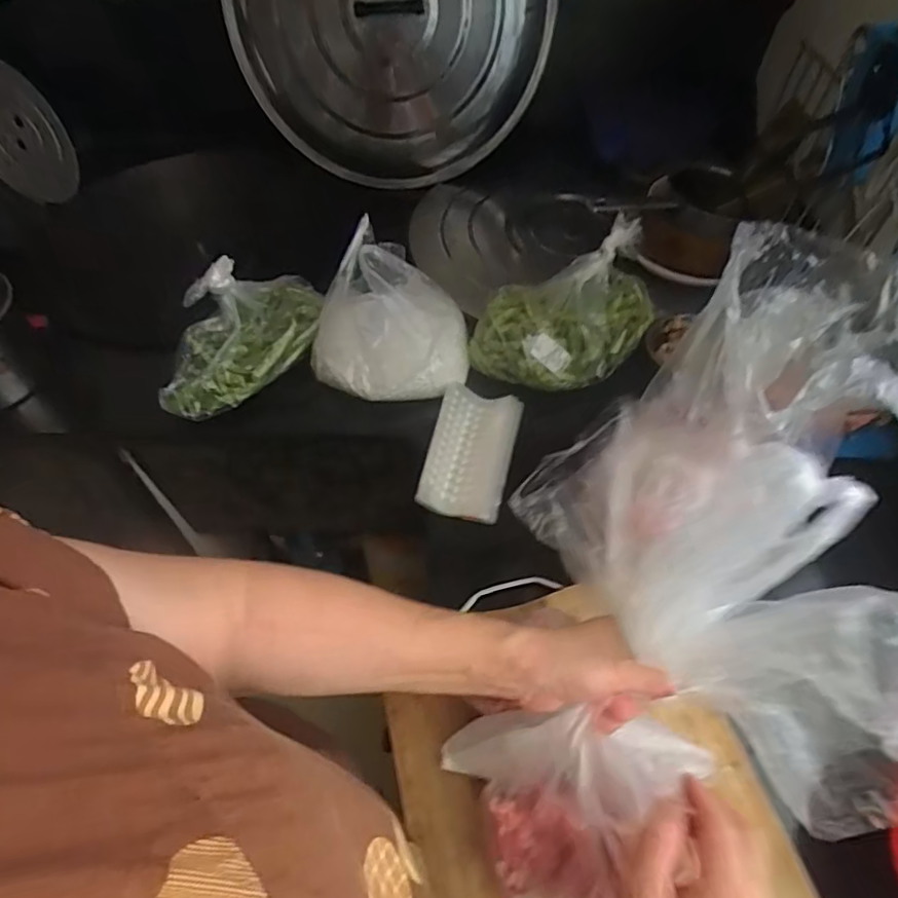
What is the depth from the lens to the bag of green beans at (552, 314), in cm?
72.2
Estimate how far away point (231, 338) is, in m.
0.660
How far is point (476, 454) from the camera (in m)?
0.661
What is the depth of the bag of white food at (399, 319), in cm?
69.8
